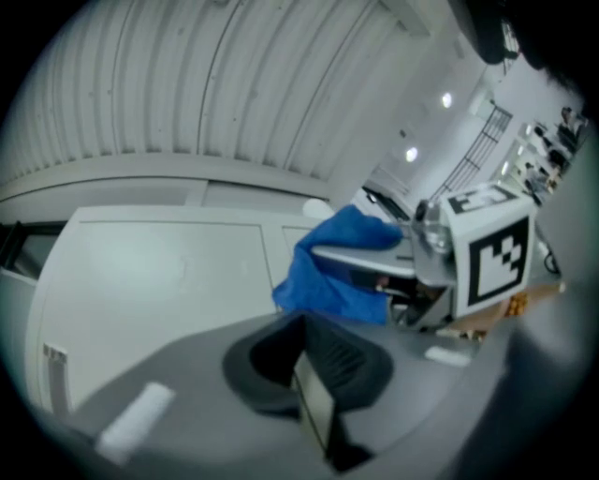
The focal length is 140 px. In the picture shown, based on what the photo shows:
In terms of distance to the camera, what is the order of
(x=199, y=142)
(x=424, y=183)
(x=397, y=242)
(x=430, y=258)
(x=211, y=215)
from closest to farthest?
(x=430, y=258), (x=397, y=242), (x=211, y=215), (x=199, y=142), (x=424, y=183)

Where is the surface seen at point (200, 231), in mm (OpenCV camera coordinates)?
(-113, -10, 141)

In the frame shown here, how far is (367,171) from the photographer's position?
1.142 meters

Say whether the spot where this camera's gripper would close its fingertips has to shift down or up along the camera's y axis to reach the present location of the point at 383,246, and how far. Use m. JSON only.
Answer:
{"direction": "up", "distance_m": 0.048}

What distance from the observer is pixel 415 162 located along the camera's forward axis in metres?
3.462

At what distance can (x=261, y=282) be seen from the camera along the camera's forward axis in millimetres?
134

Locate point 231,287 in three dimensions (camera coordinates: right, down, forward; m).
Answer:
(-0.063, 0.043, 0.119)

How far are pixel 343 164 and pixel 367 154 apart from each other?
0.258 m

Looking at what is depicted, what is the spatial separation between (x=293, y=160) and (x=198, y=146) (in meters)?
0.765

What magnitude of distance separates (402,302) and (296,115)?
1.231m

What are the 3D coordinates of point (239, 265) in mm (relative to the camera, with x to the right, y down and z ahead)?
(-62, 26, 136)

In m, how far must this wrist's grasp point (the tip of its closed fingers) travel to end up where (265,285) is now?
0.049

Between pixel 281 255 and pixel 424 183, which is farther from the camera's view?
pixel 424 183

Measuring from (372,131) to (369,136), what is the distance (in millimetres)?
49

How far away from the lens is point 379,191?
152.49 inches

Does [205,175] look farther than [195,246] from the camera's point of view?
Yes

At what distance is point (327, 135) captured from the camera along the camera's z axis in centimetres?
102.4

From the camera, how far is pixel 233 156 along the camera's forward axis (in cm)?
94.7

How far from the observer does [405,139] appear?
2.872 meters

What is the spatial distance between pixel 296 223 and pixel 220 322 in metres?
0.162

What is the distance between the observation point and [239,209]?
0.614 feet

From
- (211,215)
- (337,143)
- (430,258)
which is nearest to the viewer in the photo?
(430,258)

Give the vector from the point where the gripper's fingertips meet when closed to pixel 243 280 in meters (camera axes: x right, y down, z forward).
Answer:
(-0.062, -0.014, 0.018)

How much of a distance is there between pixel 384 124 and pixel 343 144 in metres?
0.401

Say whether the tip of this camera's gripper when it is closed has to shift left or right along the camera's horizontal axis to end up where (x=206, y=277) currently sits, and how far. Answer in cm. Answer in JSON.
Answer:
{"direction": "left", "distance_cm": 9.4}

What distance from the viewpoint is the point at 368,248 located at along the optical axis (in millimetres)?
124

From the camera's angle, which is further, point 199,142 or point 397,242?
point 199,142
